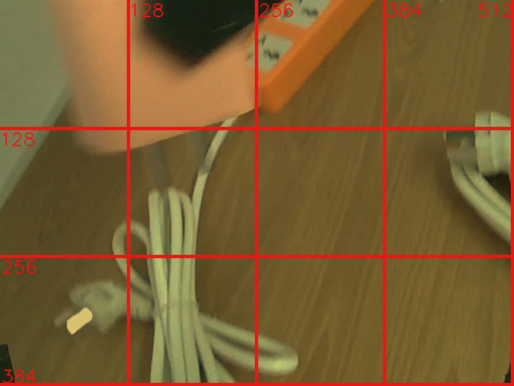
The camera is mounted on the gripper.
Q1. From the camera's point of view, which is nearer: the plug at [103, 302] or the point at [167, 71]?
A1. The point at [167, 71] is nearer the lens.

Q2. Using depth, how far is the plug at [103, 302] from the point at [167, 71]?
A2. 25.4 cm or so.

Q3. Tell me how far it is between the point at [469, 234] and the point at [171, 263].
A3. About 18.1 cm apart.

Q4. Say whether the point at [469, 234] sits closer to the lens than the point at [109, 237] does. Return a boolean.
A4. true

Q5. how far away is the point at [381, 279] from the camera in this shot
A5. That's 31.4 cm.

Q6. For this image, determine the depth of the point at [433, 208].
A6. The camera is 32.9 cm from the point at [433, 208].

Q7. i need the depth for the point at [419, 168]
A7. Close to 34.7 cm.

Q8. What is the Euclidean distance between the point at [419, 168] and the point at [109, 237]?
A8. I'd say 22.8 cm.

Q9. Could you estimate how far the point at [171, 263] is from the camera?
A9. The camera is 32.4 cm from the point at [171, 263].

